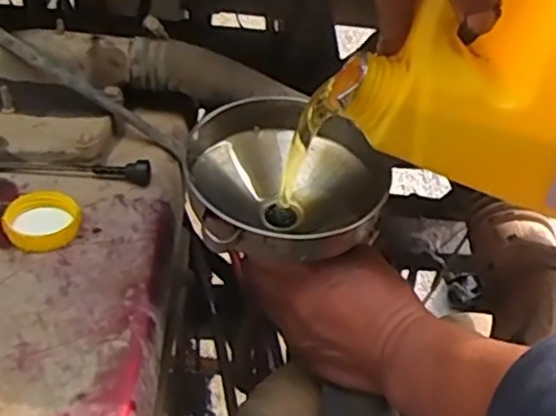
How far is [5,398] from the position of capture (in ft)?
1.188

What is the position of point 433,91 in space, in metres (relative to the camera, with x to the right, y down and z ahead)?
(0.090, -0.068, 0.381)

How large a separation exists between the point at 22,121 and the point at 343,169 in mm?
248

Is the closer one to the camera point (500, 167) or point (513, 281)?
point (500, 167)

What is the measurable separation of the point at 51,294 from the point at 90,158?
0.125 metres

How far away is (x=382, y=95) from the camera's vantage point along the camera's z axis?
0.389m

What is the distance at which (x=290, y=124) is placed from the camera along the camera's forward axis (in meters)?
0.502

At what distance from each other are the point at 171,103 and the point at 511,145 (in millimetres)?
306

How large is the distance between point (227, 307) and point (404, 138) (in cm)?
62.3

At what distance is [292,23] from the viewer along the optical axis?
119.5 cm

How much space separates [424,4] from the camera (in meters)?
0.368

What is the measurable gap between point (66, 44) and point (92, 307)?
0.756ft

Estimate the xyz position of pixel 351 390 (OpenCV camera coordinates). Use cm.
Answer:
(5.2, 12.9, 46.9)

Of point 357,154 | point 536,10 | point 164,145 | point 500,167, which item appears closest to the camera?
point 536,10

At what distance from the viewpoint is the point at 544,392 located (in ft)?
0.957

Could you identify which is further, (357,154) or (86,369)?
(357,154)

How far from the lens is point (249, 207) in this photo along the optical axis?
1.589 feet

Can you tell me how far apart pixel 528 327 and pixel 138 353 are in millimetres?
289

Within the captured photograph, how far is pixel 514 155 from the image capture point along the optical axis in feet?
1.267

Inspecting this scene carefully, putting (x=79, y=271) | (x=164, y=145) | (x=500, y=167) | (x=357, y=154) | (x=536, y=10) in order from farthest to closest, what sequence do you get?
(x=164, y=145), (x=357, y=154), (x=79, y=271), (x=500, y=167), (x=536, y=10)

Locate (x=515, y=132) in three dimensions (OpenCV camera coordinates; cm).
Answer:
(13.7, -4.4, 37.9)

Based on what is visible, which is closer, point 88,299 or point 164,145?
point 88,299

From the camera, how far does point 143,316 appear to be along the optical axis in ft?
1.366
